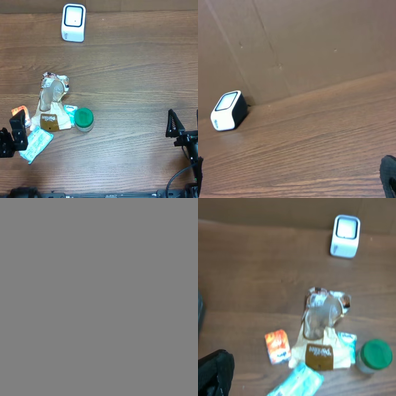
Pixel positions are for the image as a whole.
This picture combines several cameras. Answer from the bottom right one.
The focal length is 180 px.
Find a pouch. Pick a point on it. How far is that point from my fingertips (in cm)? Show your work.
Where the fingertips would meet: pixel (315, 360), depth ≈ 9.5 cm
Pouch: pixel (320, 356), depth ≈ 42.4 cm
Forward = object depth − fingertip depth = 42.4 − 9.5 = 32.9 cm
Right of the fingertips ≈ 0.9 cm
Down from the fingertips ≈ 10.7 cm
Distance = √(forward² + right² + down²) = √(32.9² + 0.9² + 10.7²) = 34.6 cm
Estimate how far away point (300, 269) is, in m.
0.603
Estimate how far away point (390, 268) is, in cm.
63.5
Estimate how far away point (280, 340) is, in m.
0.450
